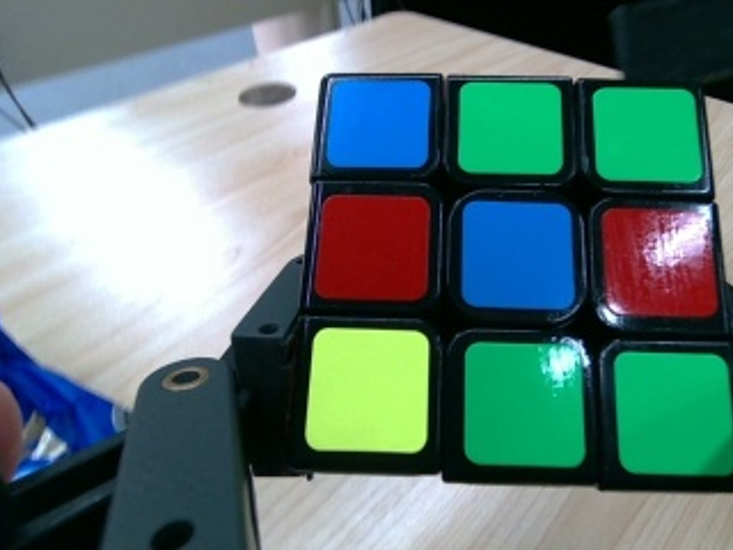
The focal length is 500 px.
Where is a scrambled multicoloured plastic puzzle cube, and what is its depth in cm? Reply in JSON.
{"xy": [516, 340], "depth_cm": 7.0}
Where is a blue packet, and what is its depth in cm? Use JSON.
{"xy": [72, 418], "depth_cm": 17.2}
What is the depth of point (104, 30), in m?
1.335
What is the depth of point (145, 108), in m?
0.414
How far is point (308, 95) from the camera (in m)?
0.431
